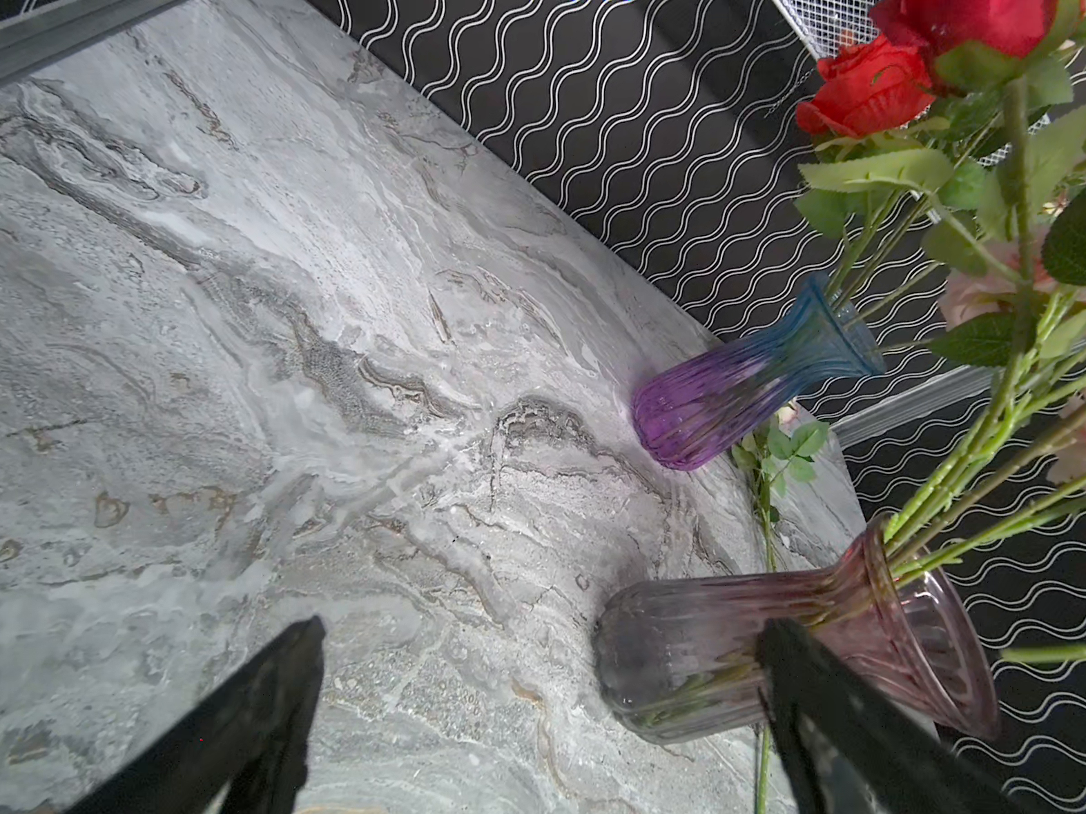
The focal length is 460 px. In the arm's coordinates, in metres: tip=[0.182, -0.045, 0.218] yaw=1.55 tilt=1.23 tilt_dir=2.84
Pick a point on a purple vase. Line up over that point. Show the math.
Purple vase: at (739, 388)
Where the gripper would land: (288, 724)
Gap right in the picture ≈ 0.296 m
Gap up in the picture ≈ 0.259 m
Picture right, in the arm's axes = (cos(yaw), sin(yaw)) = (cos(1.55), sin(1.55)) = (0.021, 1.000)
Picture up, in the arm's axes = (-sin(yaw), cos(yaw)) = (-1.000, 0.021)
Move = gap right * picture right + gap up * picture up = 0.296 * (0.021, 1.000) + 0.259 * (-1.000, 0.021) = (-0.253, 0.301) m
New position = tip + move = (0.182, -0.045) + (-0.253, 0.301) = (-0.071, 0.256) m
Distance to move = sqrt((-0.253)^2 + 0.301^2) = 0.393 m
Lined up already (within 0.02 m)? 0.393 >= 0.02, so no
